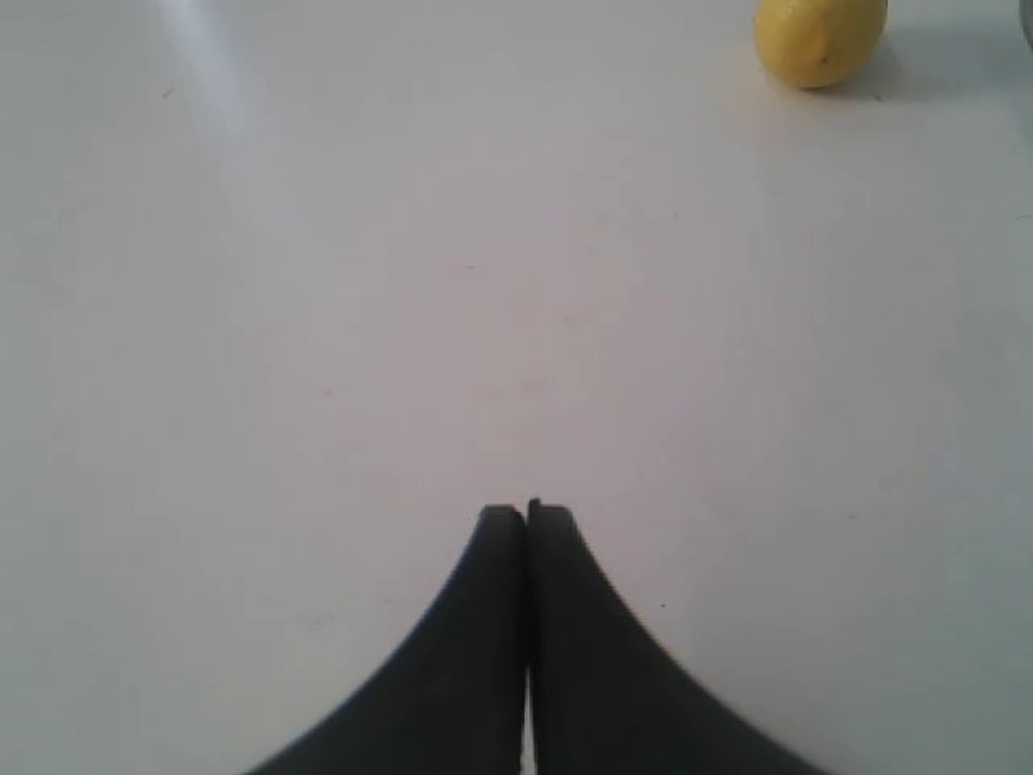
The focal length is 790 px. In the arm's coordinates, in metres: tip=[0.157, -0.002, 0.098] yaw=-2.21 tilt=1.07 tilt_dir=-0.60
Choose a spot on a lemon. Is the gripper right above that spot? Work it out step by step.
Lemon: at (812, 41)
Where the gripper would land: (548, 752)
Offset right in the image ≈ 0.121 m
Offset up in the image ≈ 0.270 m
Image right, in the arm's axes = (cos(yaw), sin(yaw)) = (cos(-2.21), sin(-2.21)) = (-0.597, -0.803)
Image up, in the arm's axes = (-sin(yaw), cos(yaw)) = (0.803, -0.597)
Move = offset right × image right + offset up × image up = 0.121 × (-0.597, -0.803) + 0.270 × (0.803, -0.597) = (0.145, -0.258) m
Target = tip + move = (0.157, -0.002) + (0.145, -0.258) = (0.302, -0.260) m
Length of the move = √(0.145² + (-0.258)²) = 0.296 m
Lined up (within 0.02 m)? 0.296 ≥ 0.02, so no
